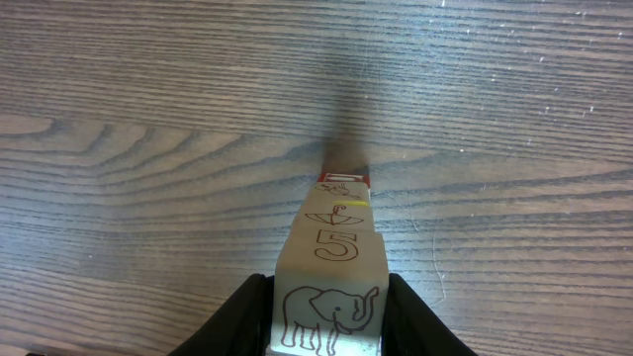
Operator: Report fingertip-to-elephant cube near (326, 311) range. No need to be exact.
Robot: approximately 1 cm
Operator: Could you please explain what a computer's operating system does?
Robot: An operating system manages a computer's hardware and lets other programs run on it.
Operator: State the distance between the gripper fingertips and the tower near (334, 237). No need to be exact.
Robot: approximately 2 cm
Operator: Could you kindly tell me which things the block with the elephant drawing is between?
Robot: The block with the elephant drawing is between the two black gripper fingers.
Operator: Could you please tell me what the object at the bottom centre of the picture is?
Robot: It is a stack of light-coloured blocks with engraved pictures and a number on them.
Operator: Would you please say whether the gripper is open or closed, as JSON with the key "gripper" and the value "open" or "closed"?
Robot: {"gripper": "closed"}
